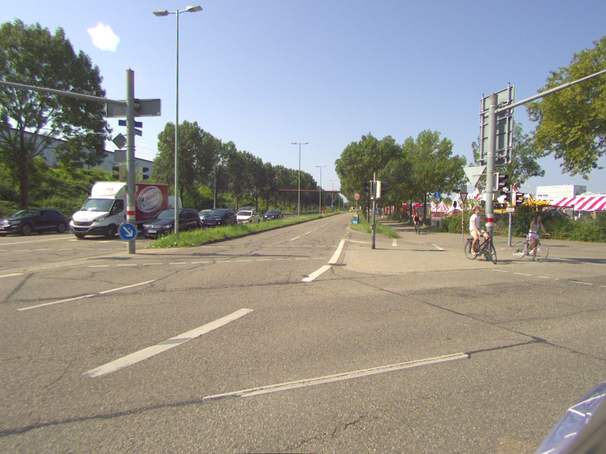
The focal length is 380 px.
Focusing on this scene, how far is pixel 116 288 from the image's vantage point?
7.29 metres

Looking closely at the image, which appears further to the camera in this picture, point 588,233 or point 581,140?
point 581,140

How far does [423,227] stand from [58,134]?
107 feet

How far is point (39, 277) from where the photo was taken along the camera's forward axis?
26.9 feet

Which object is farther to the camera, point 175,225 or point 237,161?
point 237,161

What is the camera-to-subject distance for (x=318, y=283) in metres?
8.43

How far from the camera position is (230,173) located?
59009 millimetres

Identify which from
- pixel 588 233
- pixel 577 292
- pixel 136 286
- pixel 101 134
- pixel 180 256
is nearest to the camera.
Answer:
pixel 136 286

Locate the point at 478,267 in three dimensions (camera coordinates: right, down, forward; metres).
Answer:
(5.37, 1.18, 11.93)

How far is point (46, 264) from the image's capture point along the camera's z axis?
1014cm

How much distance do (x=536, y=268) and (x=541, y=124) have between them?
24814mm

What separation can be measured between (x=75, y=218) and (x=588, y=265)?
69.8ft

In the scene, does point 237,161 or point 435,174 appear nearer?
point 435,174

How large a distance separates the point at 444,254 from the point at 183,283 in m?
11.4

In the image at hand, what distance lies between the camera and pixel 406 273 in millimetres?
10208

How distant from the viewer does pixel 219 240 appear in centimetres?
1862

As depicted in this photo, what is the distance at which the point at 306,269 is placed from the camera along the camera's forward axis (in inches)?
409

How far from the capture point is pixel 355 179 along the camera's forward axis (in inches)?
1463

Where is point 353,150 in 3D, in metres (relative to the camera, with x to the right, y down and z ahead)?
(4.55, -6.66, 34.12)

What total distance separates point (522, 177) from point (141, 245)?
24.0 meters

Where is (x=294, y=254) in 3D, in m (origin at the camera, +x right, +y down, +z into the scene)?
(-0.32, 0.98, 14.04)

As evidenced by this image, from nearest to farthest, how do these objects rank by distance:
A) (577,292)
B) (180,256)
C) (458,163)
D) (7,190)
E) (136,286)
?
(136,286), (577,292), (180,256), (7,190), (458,163)

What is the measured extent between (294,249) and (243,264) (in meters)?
5.13
